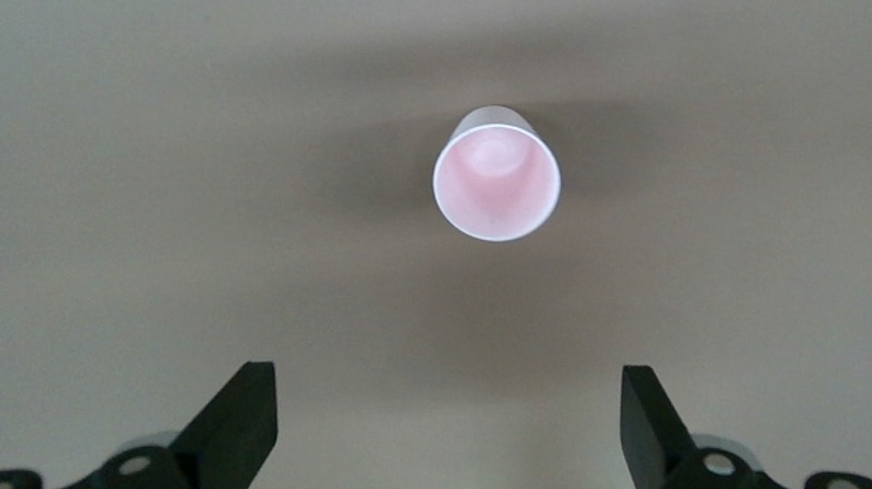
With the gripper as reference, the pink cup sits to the right.
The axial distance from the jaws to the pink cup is 27 centimeters.
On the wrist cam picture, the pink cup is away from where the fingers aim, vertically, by 3 centimeters up.
